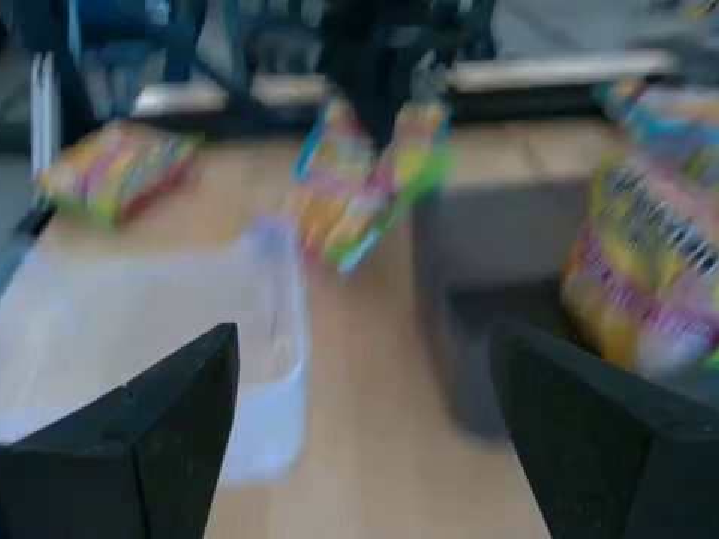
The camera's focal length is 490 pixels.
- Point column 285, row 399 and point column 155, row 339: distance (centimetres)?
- 15.7 centimetres
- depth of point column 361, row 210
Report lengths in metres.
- 0.330 metres
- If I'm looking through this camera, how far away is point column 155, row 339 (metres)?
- 0.328 metres
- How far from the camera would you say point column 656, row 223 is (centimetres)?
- 26.3 centimetres
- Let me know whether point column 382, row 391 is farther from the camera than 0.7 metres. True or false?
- false
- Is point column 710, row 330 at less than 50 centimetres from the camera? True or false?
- true
